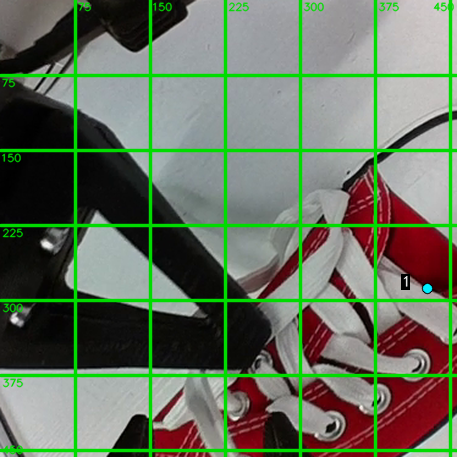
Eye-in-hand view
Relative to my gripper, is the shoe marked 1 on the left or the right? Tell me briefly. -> Right, as far as I can tell.
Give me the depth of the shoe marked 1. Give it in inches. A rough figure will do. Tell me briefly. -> About 5 inches.
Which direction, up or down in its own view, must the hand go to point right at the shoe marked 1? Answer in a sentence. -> Go up to aim at the shoe marked 1.
